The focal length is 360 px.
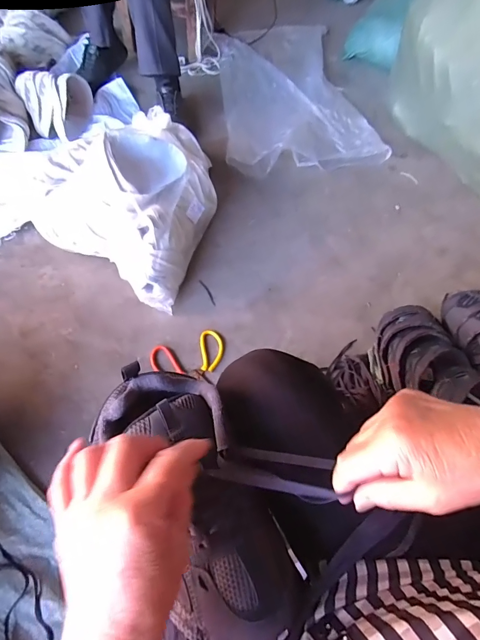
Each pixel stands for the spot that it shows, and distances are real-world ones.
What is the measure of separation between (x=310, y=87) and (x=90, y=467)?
1503 millimetres

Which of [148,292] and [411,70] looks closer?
[148,292]

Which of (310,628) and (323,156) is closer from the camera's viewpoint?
(310,628)

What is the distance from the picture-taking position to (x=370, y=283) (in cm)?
98.9

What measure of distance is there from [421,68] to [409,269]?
1.892 ft

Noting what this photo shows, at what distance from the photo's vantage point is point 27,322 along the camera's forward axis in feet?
2.775

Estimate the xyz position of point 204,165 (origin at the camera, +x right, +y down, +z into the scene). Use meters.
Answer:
(-0.091, -0.398, 0.933)

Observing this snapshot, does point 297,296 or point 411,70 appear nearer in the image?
point 297,296

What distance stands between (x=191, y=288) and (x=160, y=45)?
2.495ft

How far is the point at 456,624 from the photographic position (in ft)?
0.706

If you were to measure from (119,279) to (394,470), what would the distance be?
0.815m

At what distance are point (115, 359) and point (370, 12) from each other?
157.8cm

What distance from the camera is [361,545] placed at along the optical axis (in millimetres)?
330

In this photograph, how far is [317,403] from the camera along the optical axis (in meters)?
0.391

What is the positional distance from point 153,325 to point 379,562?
2.209 ft

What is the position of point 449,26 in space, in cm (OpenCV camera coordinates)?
(53.2, -74.8, 92.3)

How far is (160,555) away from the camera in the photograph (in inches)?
8.47

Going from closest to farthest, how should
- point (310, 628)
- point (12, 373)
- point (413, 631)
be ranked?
point (413, 631), point (310, 628), point (12, 373)

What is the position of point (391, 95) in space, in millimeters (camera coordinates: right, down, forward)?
(500, -739, 1197)

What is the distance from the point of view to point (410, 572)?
0.302 m

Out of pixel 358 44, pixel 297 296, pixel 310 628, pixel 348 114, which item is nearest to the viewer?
pixel 310 628

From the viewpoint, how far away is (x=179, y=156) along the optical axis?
0.899 meters

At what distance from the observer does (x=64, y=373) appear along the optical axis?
805 mm
